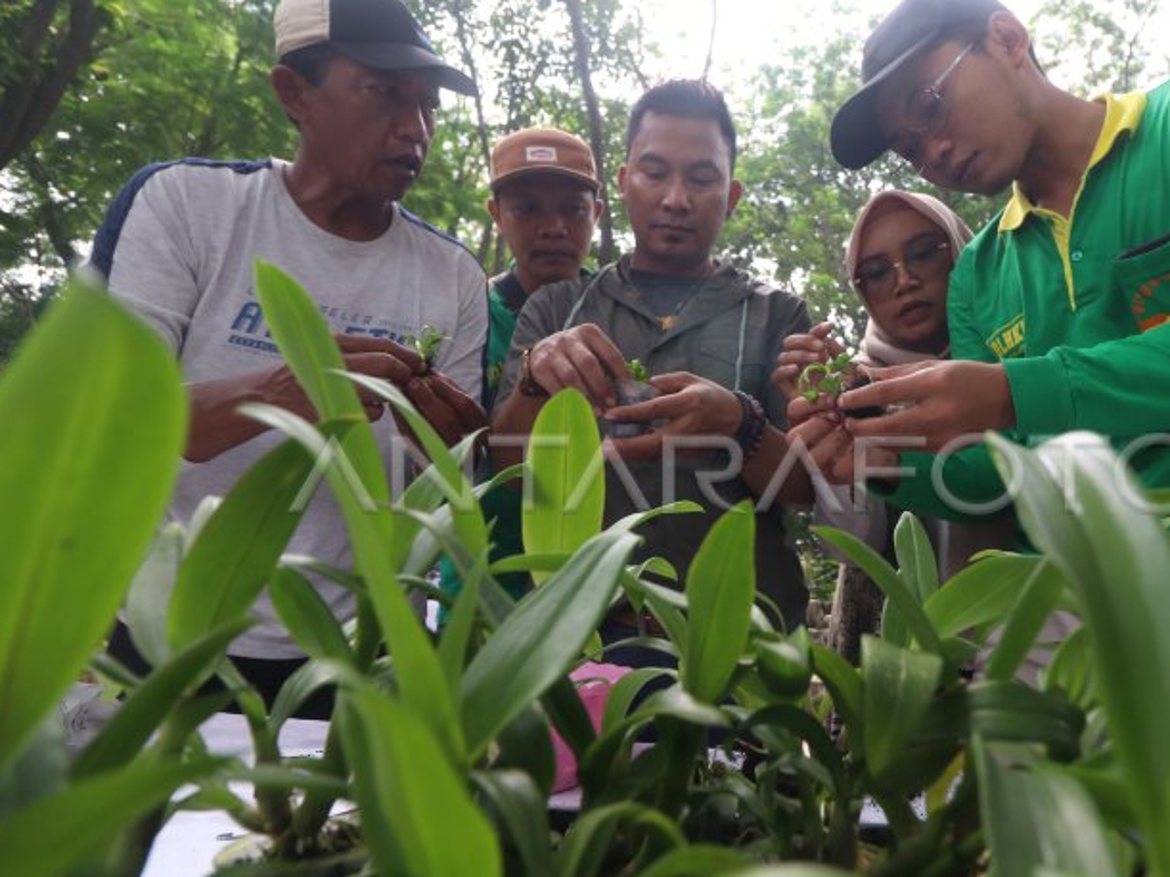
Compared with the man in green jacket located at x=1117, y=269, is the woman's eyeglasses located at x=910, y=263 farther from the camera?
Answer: Yes.
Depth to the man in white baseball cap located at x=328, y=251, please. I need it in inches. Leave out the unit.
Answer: 51.6
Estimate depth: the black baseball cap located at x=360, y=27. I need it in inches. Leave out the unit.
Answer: 51.7
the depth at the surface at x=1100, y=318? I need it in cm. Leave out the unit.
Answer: 115.3
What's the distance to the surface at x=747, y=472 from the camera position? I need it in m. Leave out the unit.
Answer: 1.259
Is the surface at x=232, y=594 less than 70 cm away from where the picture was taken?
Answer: Yes.
